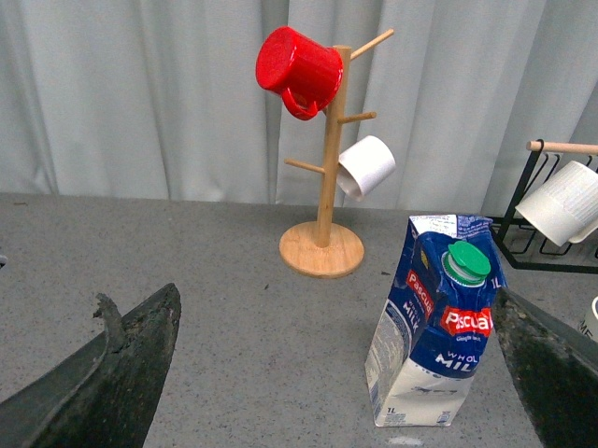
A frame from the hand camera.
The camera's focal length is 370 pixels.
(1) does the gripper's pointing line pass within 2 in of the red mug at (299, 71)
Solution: yes
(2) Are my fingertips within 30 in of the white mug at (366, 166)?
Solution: yes
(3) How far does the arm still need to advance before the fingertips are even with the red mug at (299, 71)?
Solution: 32.7 cm
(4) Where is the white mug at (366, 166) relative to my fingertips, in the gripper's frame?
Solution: right 8.3 cm, down 10.6 cm, forward 39.4 cm
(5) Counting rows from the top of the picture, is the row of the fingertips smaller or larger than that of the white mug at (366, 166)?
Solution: larger
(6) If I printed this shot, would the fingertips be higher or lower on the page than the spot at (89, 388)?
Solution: higher
